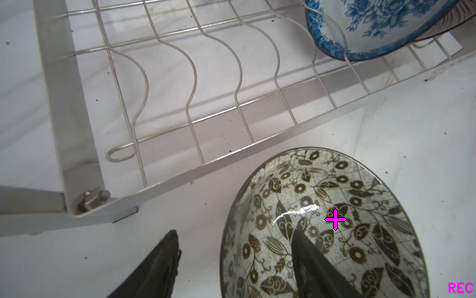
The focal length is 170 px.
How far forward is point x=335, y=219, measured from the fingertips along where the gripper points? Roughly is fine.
Approximately 3 cm
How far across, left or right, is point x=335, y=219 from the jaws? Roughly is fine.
Right 8 cm
